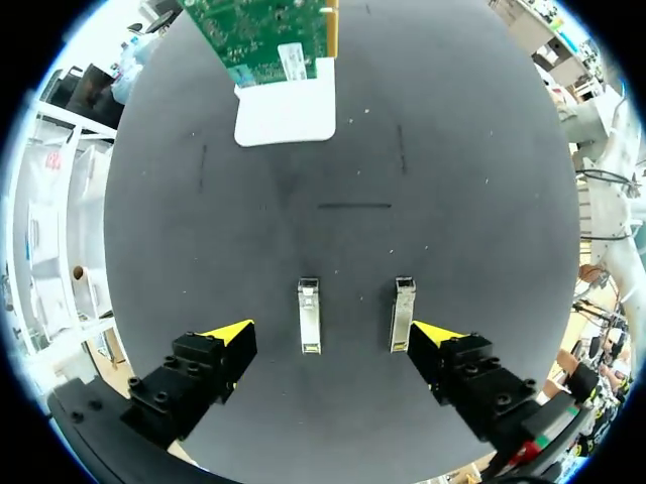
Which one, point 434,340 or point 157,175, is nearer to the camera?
point 434,340

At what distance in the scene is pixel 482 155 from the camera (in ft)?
0.48

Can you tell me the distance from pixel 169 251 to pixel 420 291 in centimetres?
22.1

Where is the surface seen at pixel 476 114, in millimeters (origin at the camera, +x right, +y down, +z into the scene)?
(145, -132, 143)

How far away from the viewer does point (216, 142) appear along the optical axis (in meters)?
0.15

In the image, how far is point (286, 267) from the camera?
6.03 inches

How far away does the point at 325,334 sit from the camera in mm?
156

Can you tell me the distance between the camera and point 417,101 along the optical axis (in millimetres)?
144

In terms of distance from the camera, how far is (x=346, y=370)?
15.8cm

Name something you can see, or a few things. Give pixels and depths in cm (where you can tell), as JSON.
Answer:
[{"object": "green board", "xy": [267, 35]}, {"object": "white holder", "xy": [286, 113], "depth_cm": 14.2}, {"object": "side module", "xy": [403, 313], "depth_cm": 14.7}, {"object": "black table", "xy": [485, 202], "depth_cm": 14.9}]

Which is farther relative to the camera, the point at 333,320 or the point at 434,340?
the point at 333,320

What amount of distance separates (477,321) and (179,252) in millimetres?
279

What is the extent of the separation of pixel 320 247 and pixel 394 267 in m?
0.06

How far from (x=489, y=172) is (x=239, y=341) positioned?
8.94 inches

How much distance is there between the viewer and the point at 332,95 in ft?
0.46

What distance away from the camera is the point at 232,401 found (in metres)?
0.16

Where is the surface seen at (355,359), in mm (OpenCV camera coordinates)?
(20, 93, 157)

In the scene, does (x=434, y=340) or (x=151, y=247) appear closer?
(x=434, y=340)
